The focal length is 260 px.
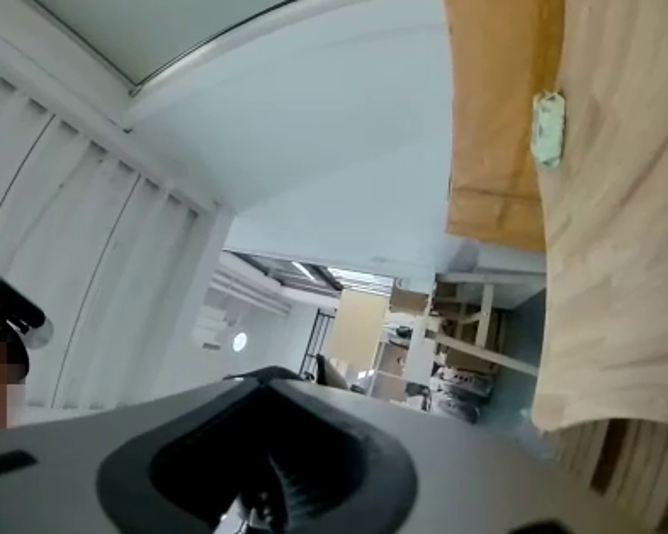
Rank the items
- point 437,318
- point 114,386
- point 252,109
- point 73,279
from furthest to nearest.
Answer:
point 437,318 → point 114,386 → point 73,279 → point 252,109

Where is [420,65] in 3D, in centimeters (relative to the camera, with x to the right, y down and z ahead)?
(28.1, -56.4, 63.2)

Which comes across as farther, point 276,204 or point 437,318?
point 437,318

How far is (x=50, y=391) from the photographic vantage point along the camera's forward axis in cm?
94.3

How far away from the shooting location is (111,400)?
1.380 m

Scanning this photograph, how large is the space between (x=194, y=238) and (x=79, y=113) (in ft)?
4.191

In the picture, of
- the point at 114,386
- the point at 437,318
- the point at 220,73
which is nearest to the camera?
the point at 220,73

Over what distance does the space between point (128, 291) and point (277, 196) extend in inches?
51.58

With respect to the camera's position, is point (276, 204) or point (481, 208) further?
point (276, 204)

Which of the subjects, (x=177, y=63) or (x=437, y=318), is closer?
(x=177, y=63)

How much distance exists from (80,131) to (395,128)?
1.771m

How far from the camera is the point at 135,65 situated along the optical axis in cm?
81.9

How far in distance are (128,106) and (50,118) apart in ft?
1.783

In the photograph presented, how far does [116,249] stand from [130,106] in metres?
0.972

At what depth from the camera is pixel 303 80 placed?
0.757 metres

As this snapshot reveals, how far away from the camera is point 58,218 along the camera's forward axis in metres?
0.945

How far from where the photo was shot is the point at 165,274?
69.50 inches

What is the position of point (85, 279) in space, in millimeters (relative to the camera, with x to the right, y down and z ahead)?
(-1577, 110, 1161)

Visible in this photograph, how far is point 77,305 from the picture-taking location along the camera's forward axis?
111.9 cm

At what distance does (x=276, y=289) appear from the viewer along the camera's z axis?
6091 mm

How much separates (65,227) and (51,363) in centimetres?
92.3

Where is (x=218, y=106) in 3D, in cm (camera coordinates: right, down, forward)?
(-46.9, -70.7, 91.2)

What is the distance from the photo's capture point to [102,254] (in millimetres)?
1254
